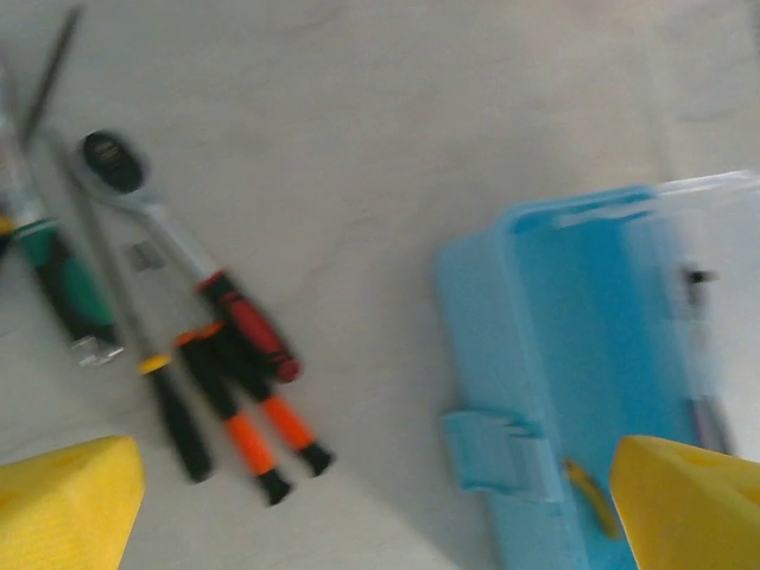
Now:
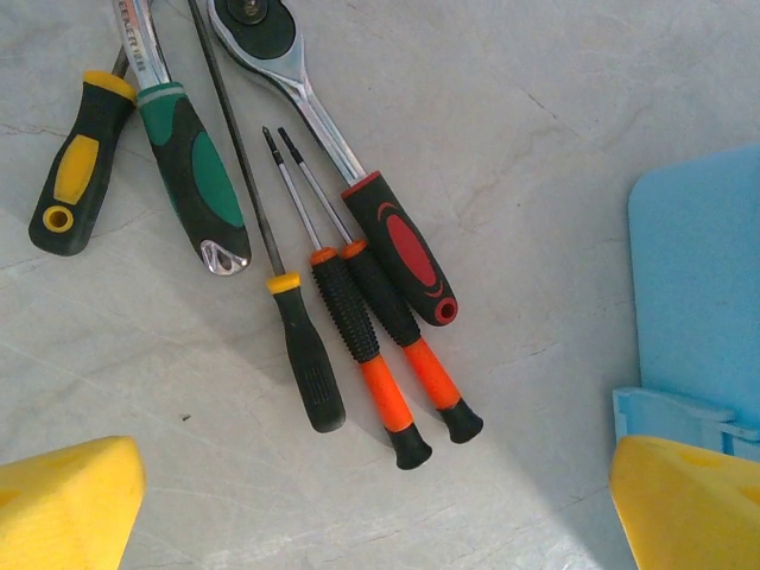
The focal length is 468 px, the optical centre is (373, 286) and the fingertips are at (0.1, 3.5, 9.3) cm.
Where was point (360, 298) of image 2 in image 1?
[219, 369]
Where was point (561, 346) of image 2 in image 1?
[396, 386]
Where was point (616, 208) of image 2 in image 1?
[428, 273]
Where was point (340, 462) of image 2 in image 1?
[217, 508]
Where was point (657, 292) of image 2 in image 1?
[463, 335]
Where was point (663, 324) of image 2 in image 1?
[471, 359]
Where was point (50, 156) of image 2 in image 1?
out of view
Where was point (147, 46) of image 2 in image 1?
[26, 192]
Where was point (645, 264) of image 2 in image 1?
[453, 313]
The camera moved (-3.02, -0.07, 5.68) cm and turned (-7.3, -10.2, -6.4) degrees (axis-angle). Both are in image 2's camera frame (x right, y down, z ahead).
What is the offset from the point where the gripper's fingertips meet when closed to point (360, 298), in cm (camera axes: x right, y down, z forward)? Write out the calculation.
In image 1: (219, 369)
Lens distortion: small
Without the rotation = (219, 369) rotated by (7.3, 10.2, 6.4) degrees = (304, 294)
Shift in x = 304 - 360 = -56 px
Pixels from centre = 304 - 373 = -69 px
Depth = (focal length × move right - pixels from centre × move ahead) / shift = (468 × (-3.02) - (-69) × 5.68) / (-56) = (-1413.36 - (-391.92)) / (-56) = -1021.44 / (-56) = 18.2 cm
Right of the camera = (x - centre x) × depth / focal length = (360 - 373) × 18.2 / 468 = -0.5 cm
Down from the camera = (y - centre y) × depth / focal length = (298 - 286) × 18.2 / 468 = 0.5 cm
Offset = (right, down, depth) - fingertips = (-0.5, 0.5, 18.2) - (0.1, 3.5, 9.3) = (-0.6, -3.0, 8.9) cm
Would closing now pinch that exact spot? no
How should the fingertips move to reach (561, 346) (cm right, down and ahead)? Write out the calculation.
In image 1: (396, 386)
Lens distortion: small
Without the rotation = (396, 386) rotated by (7.3, 10.2, 6.4) degrees = (472, 333)
Shift in x = 472 - 561 = -89 px
Pixels from centre = 472 - 373 = 99 px
Depth = (focal length × move right - pixels from centre × move ahead) / shift = (468 × (-3.02) - 99 × 5.68) / (-89) = (-1413.36 - 562.32) / (-89) = -1975.68 / (-89) = 22.2 cm
Right of the camera = (x - centre x) × depth / focal length = (561 - 373) × 22.2 / 468 = 8.9 cm
Down from the camera = (y - centre y) × depth / focal length = (346 - 286) × 22.2 / 468 = 2.8 cm
Offset = (right, down, depth) - fingertips = (8.9, 2.8, 22.2) - (0.1, 3.5, 9.3) = (8.8, -0.7, 12.9) cm
Would closing now pinch that exact spot? no
